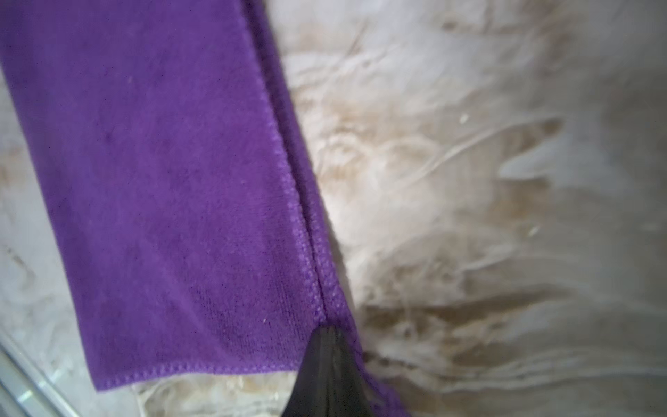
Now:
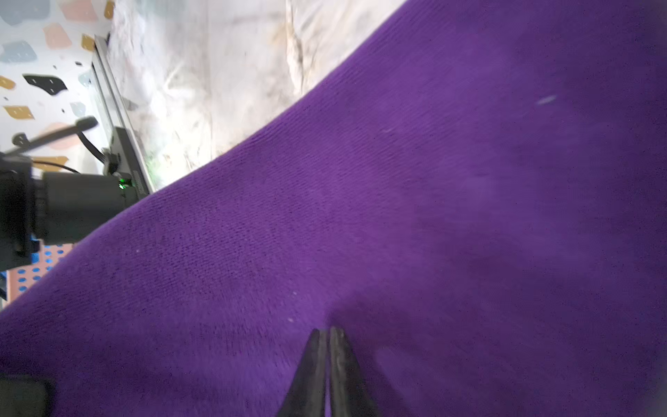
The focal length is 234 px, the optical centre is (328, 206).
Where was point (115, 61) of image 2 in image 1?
out of view
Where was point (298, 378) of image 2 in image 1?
on the gripper
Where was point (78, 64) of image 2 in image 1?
out of view
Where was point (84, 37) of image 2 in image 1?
out of view
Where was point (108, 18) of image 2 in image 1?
out of view
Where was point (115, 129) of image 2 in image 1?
out of view
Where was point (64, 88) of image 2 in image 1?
out of view
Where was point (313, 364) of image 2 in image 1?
on the gripper
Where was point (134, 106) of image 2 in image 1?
out of view
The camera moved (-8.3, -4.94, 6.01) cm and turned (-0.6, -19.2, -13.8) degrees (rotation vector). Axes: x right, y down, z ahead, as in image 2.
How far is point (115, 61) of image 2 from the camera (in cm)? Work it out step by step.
In image 1: out of view, so can't triangulate
Depth ≈ 31.8 cm
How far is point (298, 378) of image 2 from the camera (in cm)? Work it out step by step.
In image 1: it moves with the camera, so can't triangulate
Depth ≈ 6.8 cm
